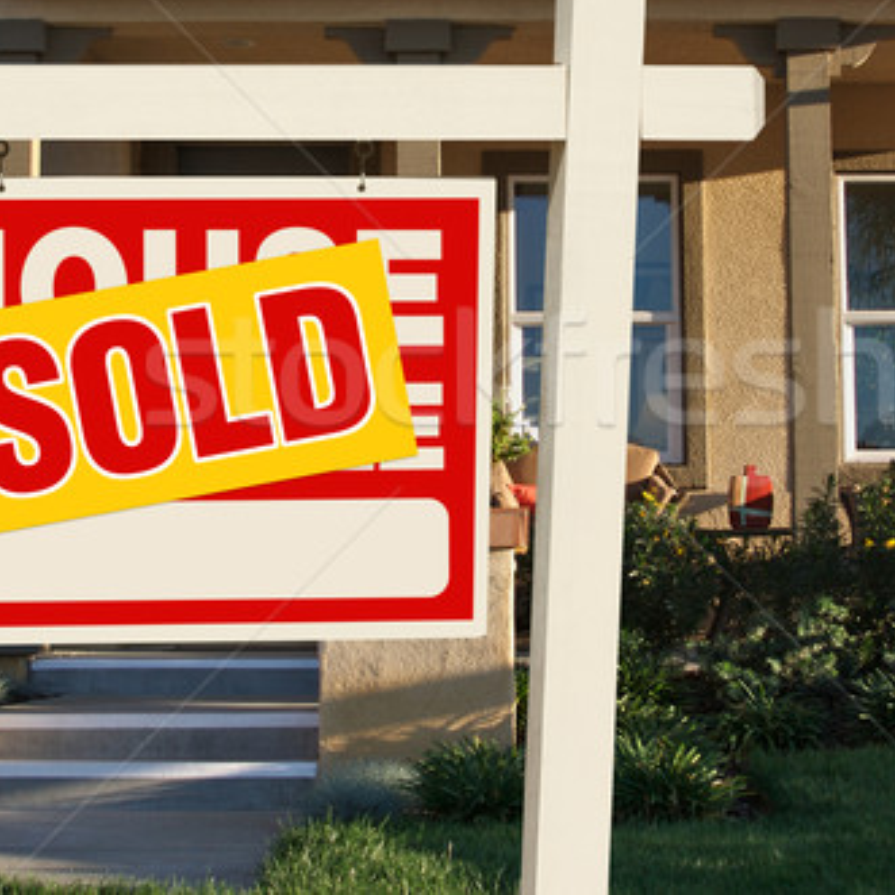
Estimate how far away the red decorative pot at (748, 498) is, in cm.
912.1
